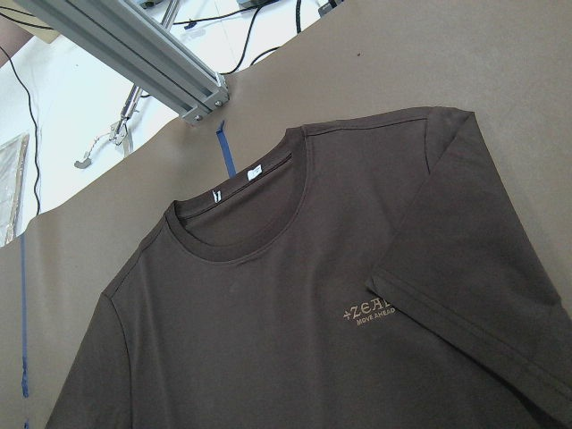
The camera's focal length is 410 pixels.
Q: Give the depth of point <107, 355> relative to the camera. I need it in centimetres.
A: 50.2 cm.
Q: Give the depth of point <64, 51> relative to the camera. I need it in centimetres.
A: 100.9 cm.
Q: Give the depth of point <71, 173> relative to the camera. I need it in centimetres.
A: 84.4 cm.
